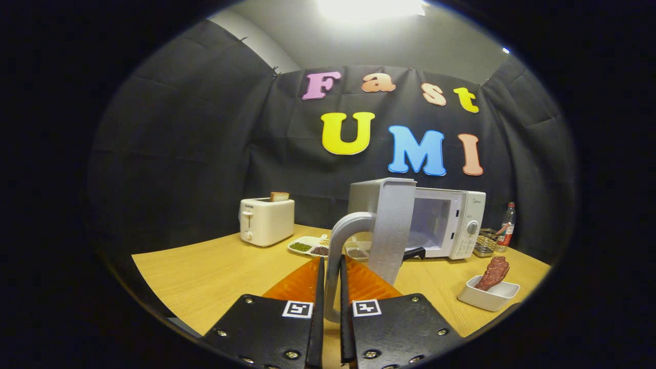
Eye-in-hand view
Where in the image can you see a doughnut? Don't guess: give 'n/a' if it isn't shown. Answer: n/a
Where in the image can you see the open microwave? Don't guess: give 'n/a' if it isn't shown. Answer: <451, 225>
